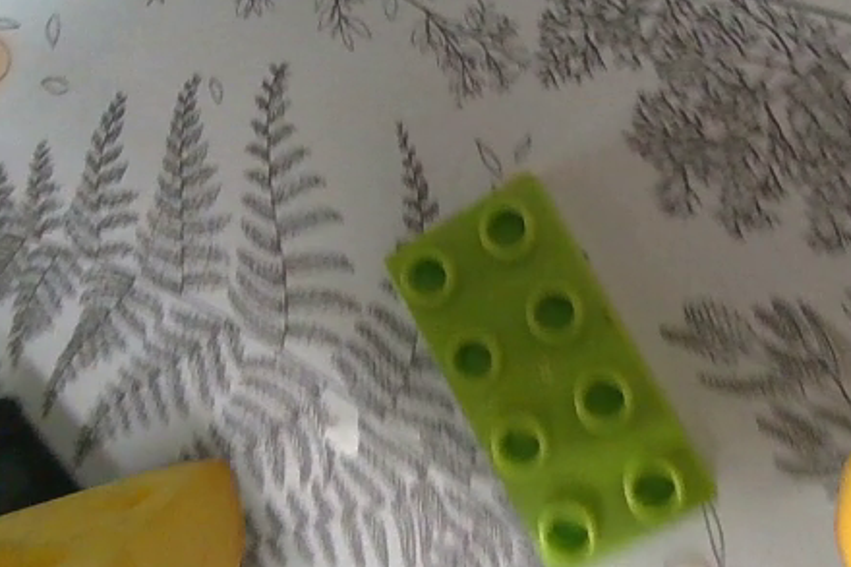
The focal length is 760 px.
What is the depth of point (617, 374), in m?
0.12
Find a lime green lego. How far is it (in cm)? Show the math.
Pixel: (590, 449)
Edges: (461, 213), (637, 536)
Size in the image = sqrt((637 - 461)^2 + (536 - 213)^2) = 368 px
True size: about 6.1 cm
Distance = focal length * true size / size in the image = 760 * 6.1 / 368 = 12.6 cm
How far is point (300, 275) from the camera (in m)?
0.15
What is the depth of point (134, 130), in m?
0.16
